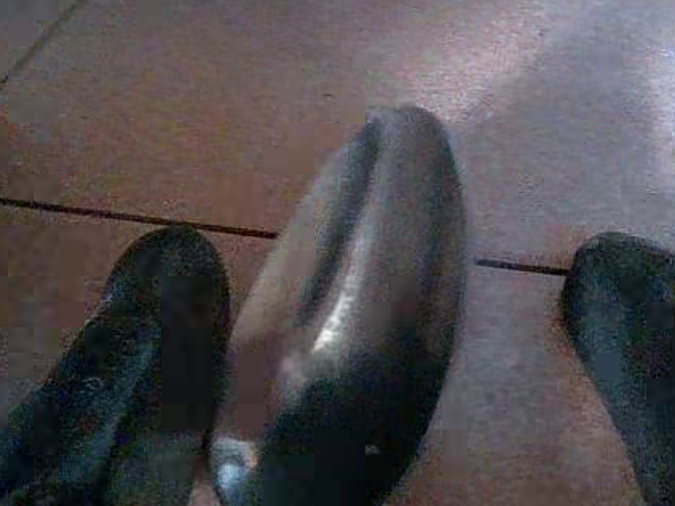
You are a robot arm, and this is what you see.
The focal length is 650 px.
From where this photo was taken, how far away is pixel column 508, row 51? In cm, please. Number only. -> 16.1
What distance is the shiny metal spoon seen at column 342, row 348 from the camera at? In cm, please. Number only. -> 7.9
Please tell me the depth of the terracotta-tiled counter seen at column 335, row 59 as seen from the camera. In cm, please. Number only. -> 16.1
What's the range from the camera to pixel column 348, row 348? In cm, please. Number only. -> 7.9
